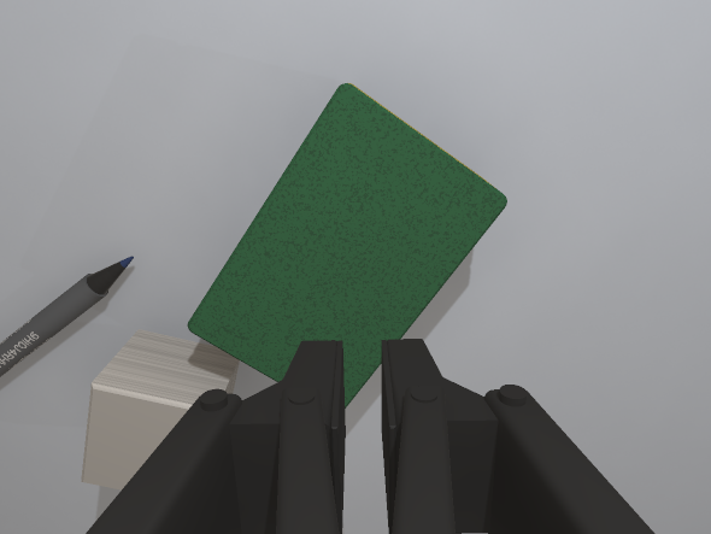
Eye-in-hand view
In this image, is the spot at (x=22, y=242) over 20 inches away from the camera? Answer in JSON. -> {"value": false}
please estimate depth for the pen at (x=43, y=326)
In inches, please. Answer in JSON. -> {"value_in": 8}
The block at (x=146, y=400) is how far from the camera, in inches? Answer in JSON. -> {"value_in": 7}
